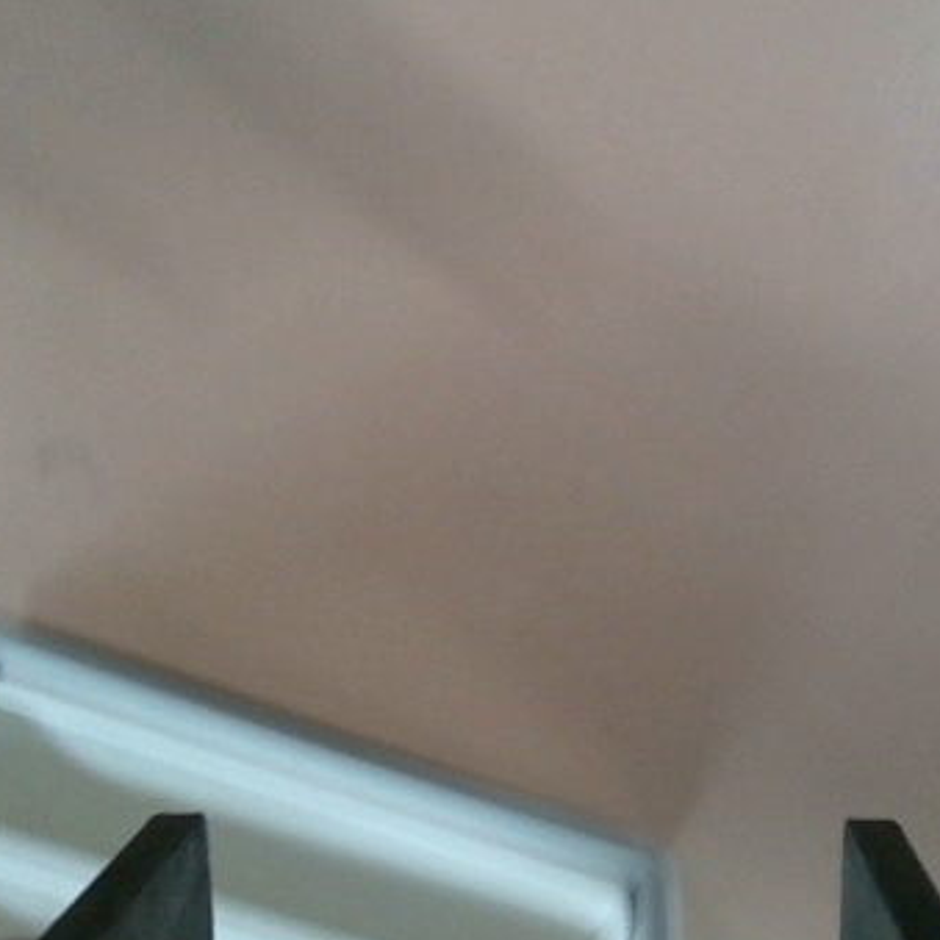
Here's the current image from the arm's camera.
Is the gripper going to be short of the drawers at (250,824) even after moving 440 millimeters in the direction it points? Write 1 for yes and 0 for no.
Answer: 0
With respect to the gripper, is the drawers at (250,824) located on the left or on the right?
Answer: Left
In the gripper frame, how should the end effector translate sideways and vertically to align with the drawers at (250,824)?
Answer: 121 millimeters to the left / 94 millimeters down
